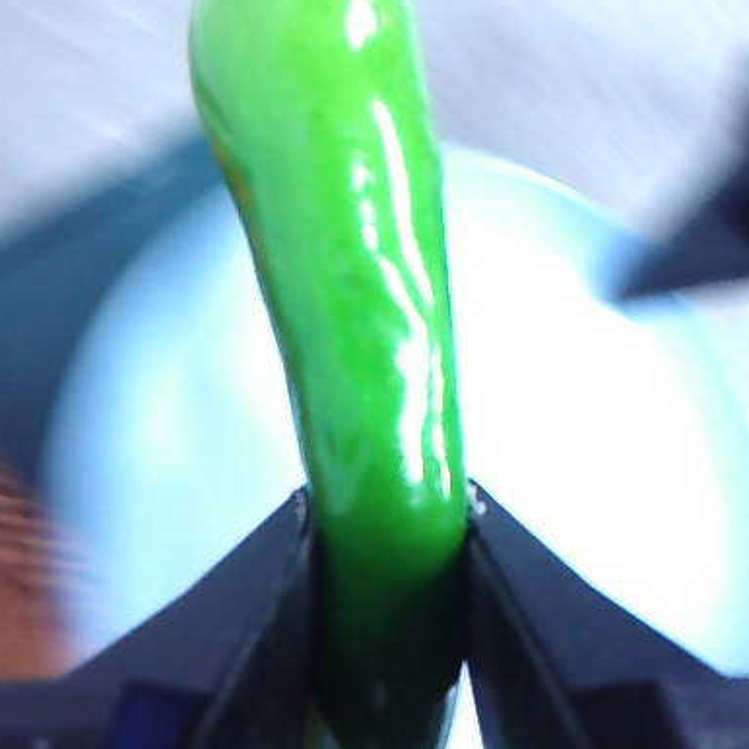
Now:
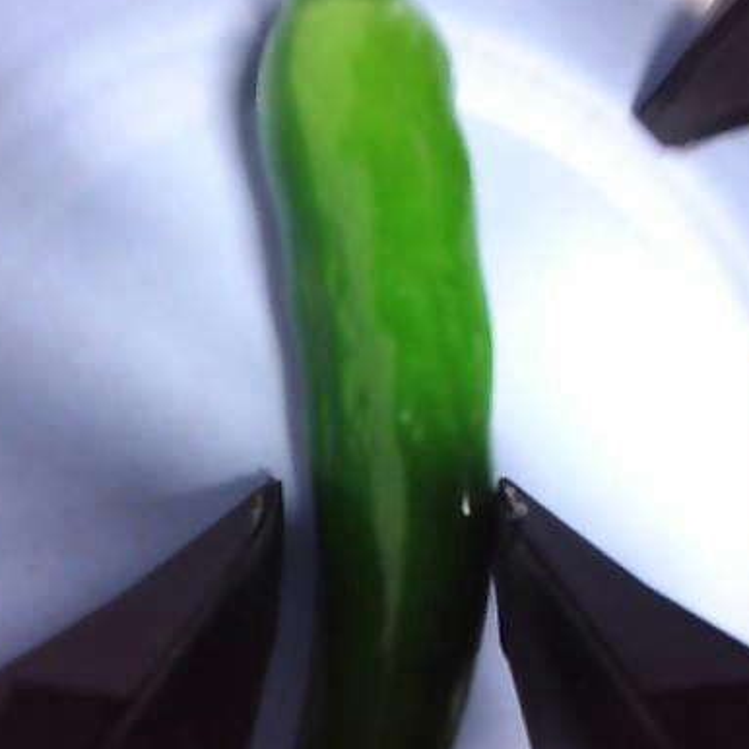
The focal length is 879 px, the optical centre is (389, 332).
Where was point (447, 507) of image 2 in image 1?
moved
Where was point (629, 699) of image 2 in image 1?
on the gripper
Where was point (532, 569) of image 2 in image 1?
on the gripper
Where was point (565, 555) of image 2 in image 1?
on the gripper
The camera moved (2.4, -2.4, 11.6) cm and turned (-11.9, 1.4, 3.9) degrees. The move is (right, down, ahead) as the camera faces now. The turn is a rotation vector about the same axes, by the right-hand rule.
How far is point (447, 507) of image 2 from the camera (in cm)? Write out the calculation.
Match in image 1: it moved, so can't triangulate
Estimated depth ≈ 12.5 cm
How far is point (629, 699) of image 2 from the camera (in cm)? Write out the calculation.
Match in image 1: it moves with the camera, so can't triangulate
Estimated depth ≈ 7.8 cm
